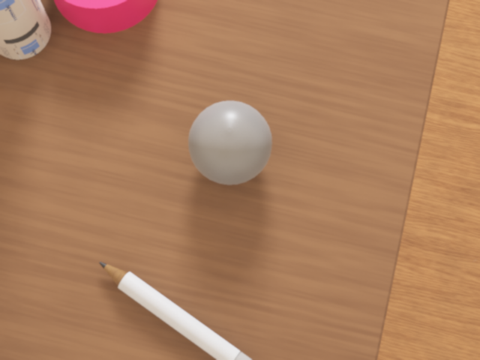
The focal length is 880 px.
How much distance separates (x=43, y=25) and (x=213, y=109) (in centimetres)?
16.9

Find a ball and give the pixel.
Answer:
[229, 142]

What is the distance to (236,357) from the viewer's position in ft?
2.211

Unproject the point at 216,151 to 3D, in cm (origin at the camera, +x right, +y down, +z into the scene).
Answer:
(-1.8, -2.2, 66.8)

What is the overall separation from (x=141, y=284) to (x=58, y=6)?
0.825 ft

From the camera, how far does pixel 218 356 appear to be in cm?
67.6

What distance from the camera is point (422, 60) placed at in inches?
29.62

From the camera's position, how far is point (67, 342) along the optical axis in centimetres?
69.2

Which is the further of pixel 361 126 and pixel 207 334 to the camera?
pixel 361 126

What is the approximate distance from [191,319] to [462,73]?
1194 millimetres

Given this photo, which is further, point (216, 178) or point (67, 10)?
point (67, 10)

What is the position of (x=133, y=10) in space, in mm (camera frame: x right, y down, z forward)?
(-90, -142, 738)

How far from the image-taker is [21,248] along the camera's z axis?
71.2 cm

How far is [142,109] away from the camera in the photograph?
29.22 inches

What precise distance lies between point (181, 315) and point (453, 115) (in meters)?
1.147

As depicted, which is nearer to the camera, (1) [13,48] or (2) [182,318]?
(2) [182,318]

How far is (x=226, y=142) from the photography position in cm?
66.6

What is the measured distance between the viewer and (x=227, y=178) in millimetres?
681
